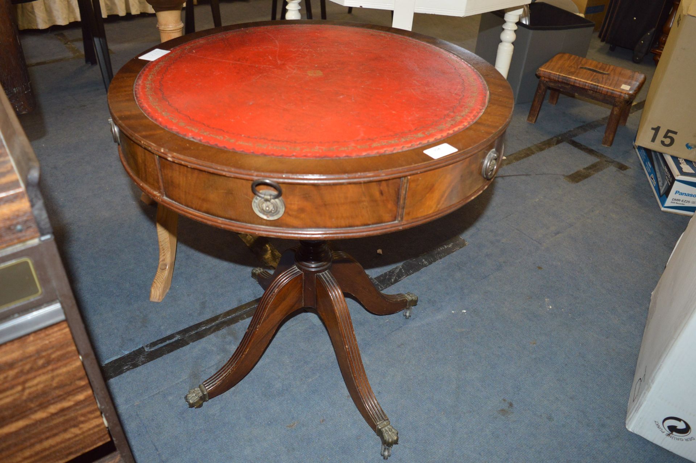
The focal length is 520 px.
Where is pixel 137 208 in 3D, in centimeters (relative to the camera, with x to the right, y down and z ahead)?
(-92, -10, 228)

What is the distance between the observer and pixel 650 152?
278cm

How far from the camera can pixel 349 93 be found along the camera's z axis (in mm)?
1234

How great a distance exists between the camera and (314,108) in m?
1.15

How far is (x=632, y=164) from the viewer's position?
2818 mm

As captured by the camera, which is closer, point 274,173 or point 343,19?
point 274,173

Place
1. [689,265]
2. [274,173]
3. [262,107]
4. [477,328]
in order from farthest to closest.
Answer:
[477,328] > [689,265] > [262,107] > [274,173]

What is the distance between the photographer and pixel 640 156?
2.86m

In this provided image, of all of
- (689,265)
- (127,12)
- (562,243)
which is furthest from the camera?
(127,12)

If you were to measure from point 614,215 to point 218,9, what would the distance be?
2.41 meters

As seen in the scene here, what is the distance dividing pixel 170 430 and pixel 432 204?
0.97 m

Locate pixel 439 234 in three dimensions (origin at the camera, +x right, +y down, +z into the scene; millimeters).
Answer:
(390, 12, 2230)

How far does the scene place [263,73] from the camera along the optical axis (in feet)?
4.33

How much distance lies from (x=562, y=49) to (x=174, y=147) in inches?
117

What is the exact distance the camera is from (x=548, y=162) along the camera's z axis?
9.14 feet

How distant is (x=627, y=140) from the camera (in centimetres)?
304

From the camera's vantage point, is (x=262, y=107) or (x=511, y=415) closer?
(x=262, y=107)

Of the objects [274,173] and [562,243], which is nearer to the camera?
[274,173]

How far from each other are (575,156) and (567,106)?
715 millimetres

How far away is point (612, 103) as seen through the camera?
9.35 feet

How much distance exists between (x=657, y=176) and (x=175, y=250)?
7.51 ft

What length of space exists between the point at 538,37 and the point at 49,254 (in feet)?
10.4

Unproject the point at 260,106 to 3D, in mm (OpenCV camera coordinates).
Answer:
(-192, -275, 1152)
